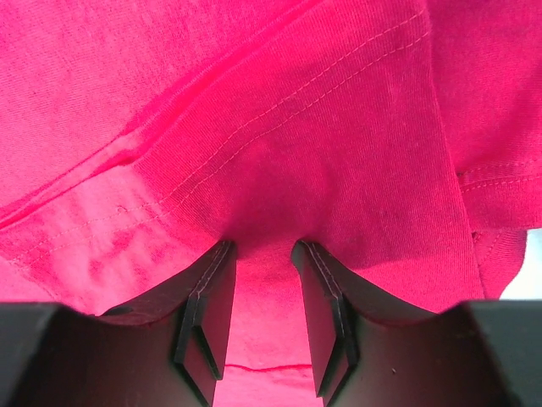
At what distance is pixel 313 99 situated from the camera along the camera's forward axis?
0.115 m

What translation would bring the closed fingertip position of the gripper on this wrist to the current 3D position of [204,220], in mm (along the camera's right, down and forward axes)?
(-25, -11, -6)

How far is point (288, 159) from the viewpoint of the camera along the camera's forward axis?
0.422ft

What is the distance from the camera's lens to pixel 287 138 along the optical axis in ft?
0.407

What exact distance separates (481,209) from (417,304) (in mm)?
61

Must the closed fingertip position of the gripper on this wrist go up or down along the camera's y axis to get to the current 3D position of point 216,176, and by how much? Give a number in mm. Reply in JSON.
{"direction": "up", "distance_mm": 29}

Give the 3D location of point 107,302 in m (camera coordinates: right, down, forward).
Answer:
(-0.087, 0.054, 0.177)

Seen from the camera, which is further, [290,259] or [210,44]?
[290,259]

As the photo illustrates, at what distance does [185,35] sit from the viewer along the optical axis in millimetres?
104

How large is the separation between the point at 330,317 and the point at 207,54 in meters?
0.087

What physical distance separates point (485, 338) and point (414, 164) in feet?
0.341

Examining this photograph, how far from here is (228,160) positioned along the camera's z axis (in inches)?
5.09

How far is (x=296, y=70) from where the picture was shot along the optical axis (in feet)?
0.354

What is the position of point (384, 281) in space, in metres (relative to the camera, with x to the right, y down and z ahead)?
(0.055, 0.038, 0.159)

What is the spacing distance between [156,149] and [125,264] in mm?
68

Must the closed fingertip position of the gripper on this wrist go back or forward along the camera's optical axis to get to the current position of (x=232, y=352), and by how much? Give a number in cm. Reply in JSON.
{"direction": "forward", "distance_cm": 4.3}

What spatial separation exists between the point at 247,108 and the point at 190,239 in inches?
2.56

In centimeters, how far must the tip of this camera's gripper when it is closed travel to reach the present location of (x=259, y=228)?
0.8

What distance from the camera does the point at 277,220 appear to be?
14.4 centimetres

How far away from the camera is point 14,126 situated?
4.87 inches

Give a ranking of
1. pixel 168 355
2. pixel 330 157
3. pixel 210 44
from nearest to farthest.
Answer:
1. pixel 168 355
2. pixel 210 44
3. pixel 330 157

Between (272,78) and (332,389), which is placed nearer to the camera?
(332,389)

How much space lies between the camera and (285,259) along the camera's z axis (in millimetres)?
157

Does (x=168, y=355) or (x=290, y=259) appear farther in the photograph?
(x=290, y=259)

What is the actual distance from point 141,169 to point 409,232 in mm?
111

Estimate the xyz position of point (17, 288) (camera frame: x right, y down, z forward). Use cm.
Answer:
(-13.2, 4.5, 17.3)

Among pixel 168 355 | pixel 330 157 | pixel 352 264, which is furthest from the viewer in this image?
pixel 352 264
